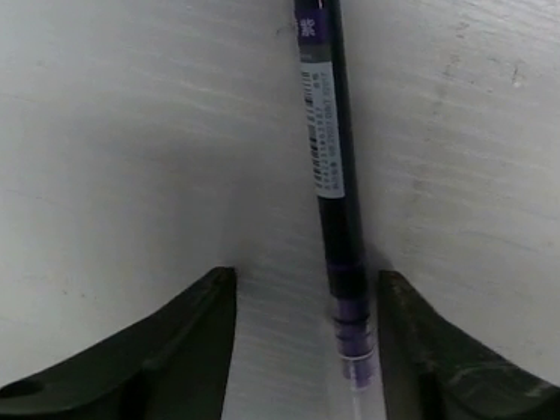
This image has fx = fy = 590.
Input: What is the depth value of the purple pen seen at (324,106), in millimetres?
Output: 126 mm
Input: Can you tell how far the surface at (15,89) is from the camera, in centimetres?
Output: 13.9 cm
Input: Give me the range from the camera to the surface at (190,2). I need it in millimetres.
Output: 127 mm
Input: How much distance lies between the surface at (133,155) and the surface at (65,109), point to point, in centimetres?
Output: 1.8 cm
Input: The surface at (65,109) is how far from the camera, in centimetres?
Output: 14.0 cm
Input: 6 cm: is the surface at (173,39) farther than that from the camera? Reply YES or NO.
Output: YES
